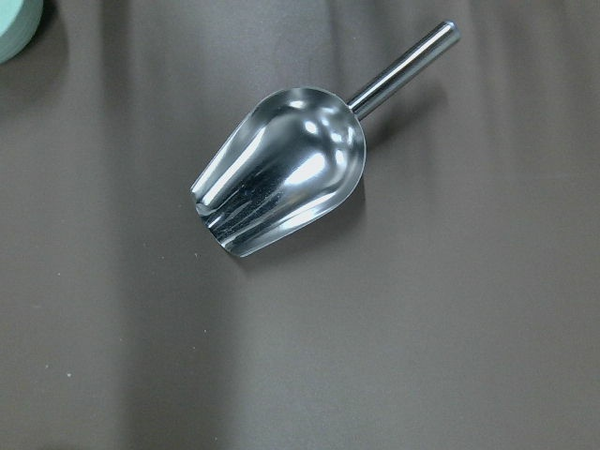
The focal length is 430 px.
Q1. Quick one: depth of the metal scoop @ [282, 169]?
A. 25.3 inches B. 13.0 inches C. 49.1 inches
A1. B

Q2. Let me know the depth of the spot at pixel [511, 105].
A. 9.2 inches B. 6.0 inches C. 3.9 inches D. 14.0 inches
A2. D

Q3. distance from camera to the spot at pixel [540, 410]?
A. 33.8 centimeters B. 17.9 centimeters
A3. A

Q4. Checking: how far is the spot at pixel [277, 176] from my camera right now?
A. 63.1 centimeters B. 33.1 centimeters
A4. B

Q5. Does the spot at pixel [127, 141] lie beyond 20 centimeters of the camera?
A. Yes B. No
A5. A

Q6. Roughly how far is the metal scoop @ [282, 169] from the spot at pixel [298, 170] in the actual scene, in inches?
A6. 0.5 inches

